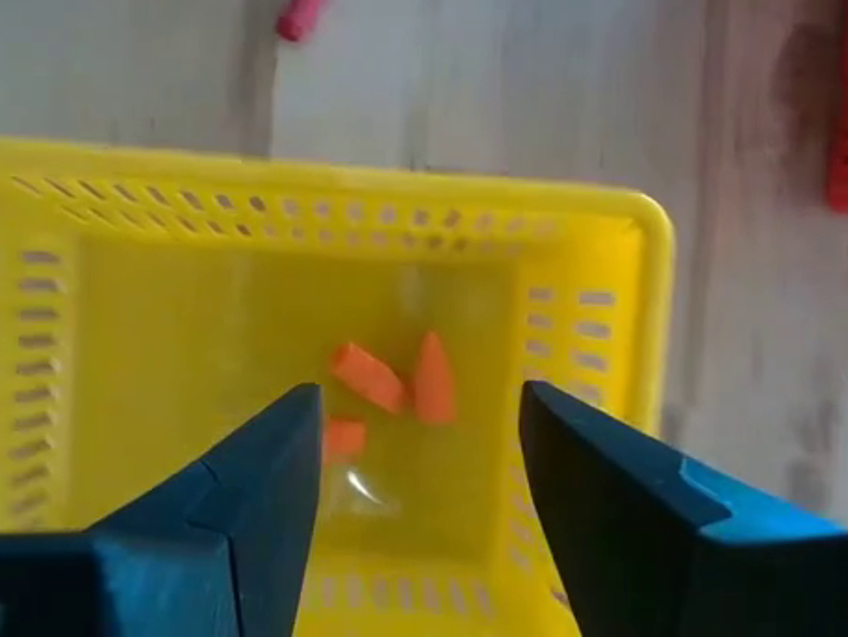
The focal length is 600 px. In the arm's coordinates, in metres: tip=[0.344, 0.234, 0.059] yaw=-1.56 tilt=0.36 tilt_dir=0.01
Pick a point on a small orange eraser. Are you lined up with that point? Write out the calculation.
Small orange eraser: pixel (346, 433)
Spot straight below the gripper: (410, 370)
Offset right in the picture ≈ -0.018 m
Offset up in the picture ≈ -0.017 m
Picture right, in the arm's axes = (cos(yaw), sin(yaw)) = (cos(-1.56), sin(-1.56)) = (0.011, -1.000)
Picture up, in the arm's axes = (-sin(yaw), cos(yaw)) = (1.000, 0.011)
Move = offset right * picture right + offset up * picture up = -0.018 * (0.011, -1.000) + (-0.017) * (1.000, 0.011) = (-0.017, 0.018) m
Goal = tip + move = (0.344, 0.234) + (-0.017, 0.018) = (0.327, 0.252) m
Distance to move = sqrt((-0.017)^2 + 0.018^2) = 0.025 m
Lined up (within 0.02 m)? 0.025 >= 0.02, so no
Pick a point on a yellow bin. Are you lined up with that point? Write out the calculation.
Yellow bin: pixel (114, 290)
Spot straight below the gripper: (410, 370)
Offset right in the picture ≈ -0.083 m
Offset up in the picture ≈ 0.022 m
Picture right, in the arm's axes = (cos(yaw), sin(yaw)) = (cos(-1.56), sin(-1.56)) = (0.011, -1.000)
Picture up, in the arm's axes = (-sin(yaw), cos(yaw)) = (1.000, 0.011)
Move = offset right * picture right + offset up * picture up = -0.083 * (0.011, -1.000) + 0.022 * (1.000, 0.011) = (0.021, 0.083) m
Goal = tip + move = (0.344, 0.234) + (0.021, 0.083) = (0.365, 0.317) m
Distance to move = sqrt(0.021^2 + 0.083^2) = 0.086 m
Lined up (within 0.02 m)? 0.086 >= 0.02, so no
